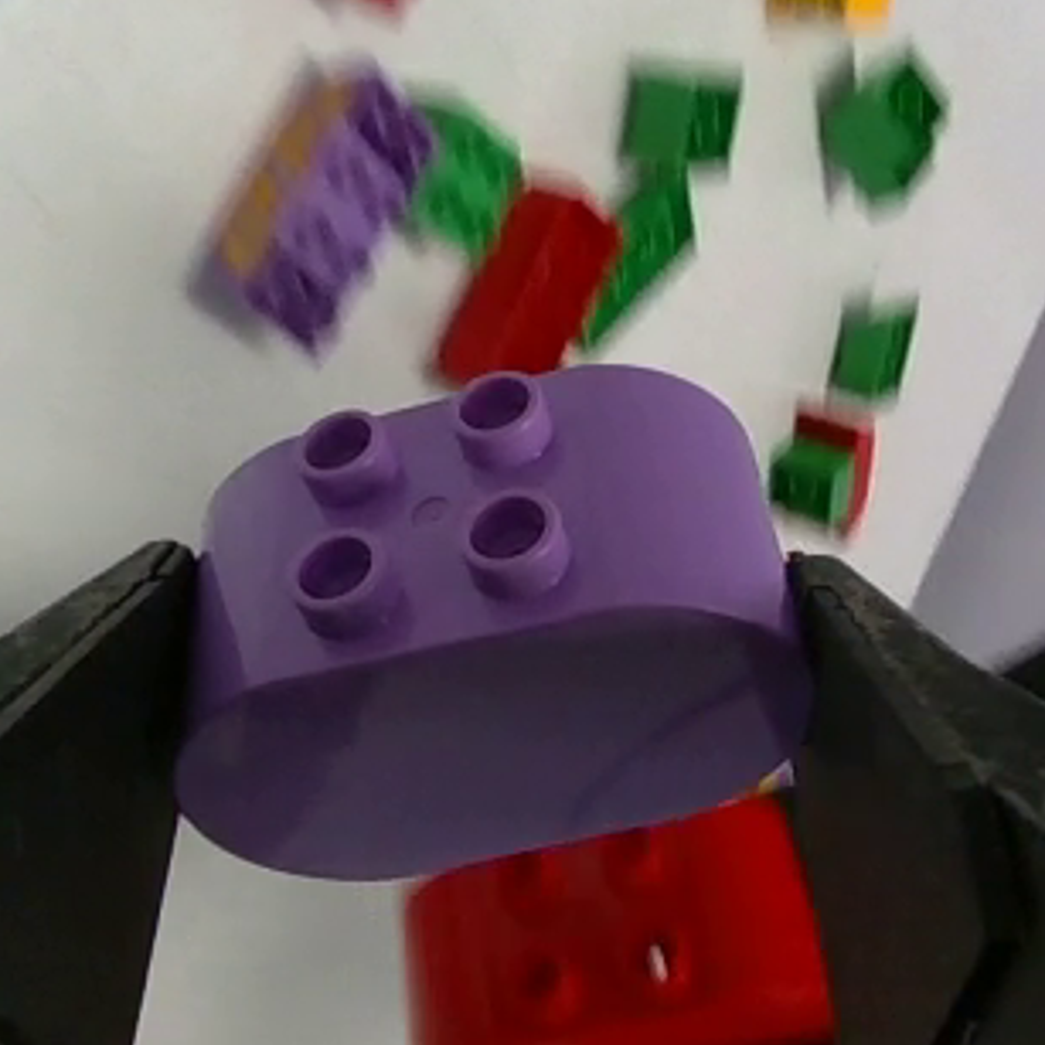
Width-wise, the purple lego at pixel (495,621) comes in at 2.2 inches.
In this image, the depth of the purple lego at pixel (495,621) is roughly 4.5 inches.
